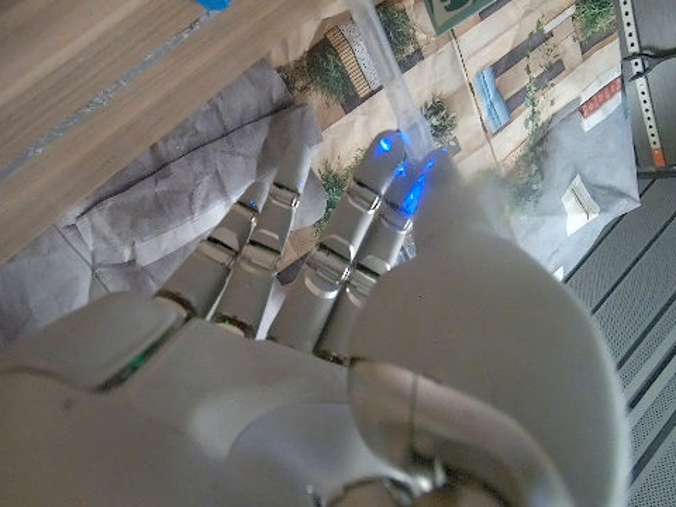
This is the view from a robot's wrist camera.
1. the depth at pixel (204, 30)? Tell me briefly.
The picture puts pixel (204, 30) at a depth of 1.0 feet.
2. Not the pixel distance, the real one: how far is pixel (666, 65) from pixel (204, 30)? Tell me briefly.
The distance separating pixel (666, 65) and pixel (204, 30) is roughly 7.4 feet.
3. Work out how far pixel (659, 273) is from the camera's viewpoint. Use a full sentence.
From where the picture was taken, pixel (659, 273) is about 5.1 feet away.
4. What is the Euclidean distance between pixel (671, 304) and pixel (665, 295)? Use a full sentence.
A string stretched from pixel (671, 304) to pixel (665, 295) would measure 0.2 feet.
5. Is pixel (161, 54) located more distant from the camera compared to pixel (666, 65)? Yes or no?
no
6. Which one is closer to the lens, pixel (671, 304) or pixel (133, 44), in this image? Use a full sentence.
When pixel (671, 304) and pixel (133, 44) are compared by distance to the camera, the closer is pixel (133, 44).
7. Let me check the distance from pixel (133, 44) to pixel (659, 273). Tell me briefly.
The straight-line distance between pixel (133, 44) and pixel (659, 273) is 6.9 feet.
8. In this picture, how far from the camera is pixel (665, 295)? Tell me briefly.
Pixel (665, 295) sits 4.9 feet from the camera.
